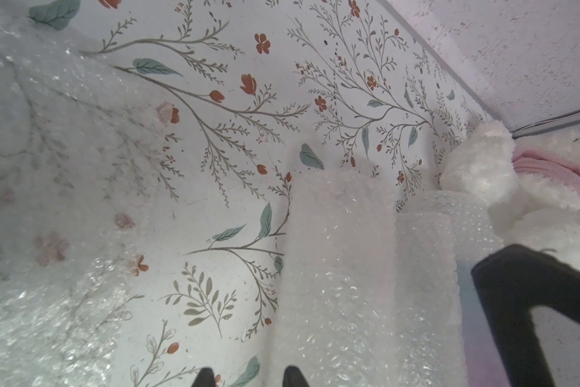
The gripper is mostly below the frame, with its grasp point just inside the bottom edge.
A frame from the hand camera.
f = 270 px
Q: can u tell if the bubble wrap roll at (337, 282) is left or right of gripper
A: right
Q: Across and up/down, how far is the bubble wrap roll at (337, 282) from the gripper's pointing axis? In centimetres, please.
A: right 5.7 and down 2.5
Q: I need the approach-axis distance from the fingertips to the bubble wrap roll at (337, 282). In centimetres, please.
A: 8.5
